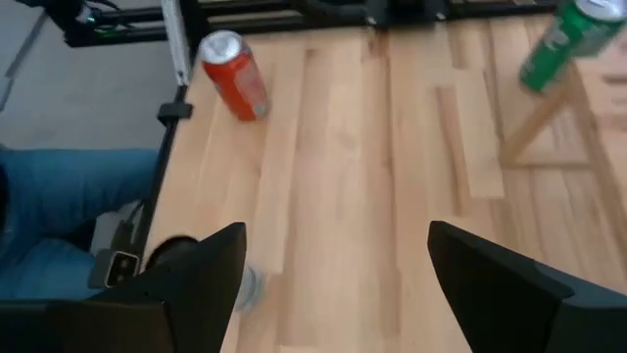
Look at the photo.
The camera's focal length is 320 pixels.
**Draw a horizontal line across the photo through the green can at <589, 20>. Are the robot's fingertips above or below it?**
Below

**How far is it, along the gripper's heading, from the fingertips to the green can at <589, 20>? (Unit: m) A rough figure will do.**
0.28 metres

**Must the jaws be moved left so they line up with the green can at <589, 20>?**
No

